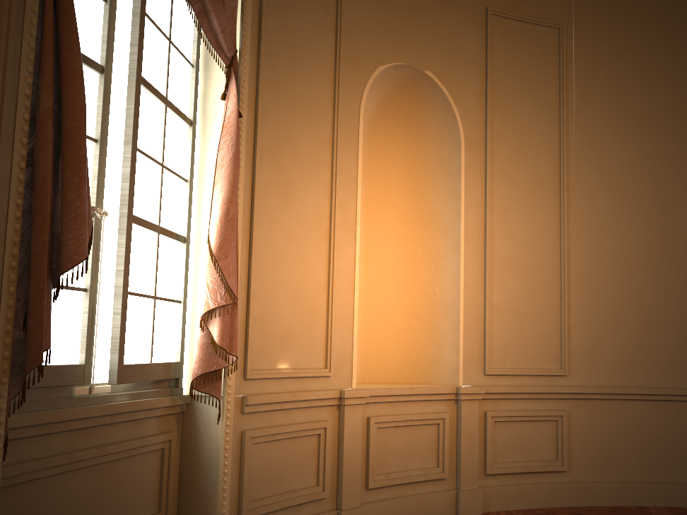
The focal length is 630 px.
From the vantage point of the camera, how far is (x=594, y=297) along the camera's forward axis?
15.8ft

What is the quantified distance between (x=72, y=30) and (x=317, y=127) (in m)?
1.89

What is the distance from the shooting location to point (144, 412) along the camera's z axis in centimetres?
291

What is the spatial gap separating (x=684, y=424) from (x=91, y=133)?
4.55m

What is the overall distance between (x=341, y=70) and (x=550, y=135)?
74.3 inches

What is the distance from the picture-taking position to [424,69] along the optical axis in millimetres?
4553

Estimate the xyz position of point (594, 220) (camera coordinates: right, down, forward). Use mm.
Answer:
(1986, -291, 4902)

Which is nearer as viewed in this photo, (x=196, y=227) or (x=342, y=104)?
(x=196, y=227)

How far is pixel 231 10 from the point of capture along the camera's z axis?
11.0 ft

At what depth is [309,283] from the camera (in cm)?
371

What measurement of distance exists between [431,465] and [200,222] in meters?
2.28

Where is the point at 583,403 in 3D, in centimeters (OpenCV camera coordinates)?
(183, 111, 469)

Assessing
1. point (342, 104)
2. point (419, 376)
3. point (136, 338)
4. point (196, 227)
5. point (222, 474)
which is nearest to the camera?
point (136, 338)

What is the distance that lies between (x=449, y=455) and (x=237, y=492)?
5.66 ft

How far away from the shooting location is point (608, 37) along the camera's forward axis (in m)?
5.12

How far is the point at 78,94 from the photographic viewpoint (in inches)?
82.2

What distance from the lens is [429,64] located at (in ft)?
15.0

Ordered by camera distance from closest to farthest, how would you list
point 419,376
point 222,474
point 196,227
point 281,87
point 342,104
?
point 222,474, point 196,227, point 281,87, point 342,104, point 419,376

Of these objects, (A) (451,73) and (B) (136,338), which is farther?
(A) (451,73)

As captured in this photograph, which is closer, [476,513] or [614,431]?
[476,513]

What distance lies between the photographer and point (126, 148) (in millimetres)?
2717

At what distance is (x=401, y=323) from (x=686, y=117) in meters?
2.86

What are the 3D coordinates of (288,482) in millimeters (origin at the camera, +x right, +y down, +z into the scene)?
(-310, 1258, 3462)
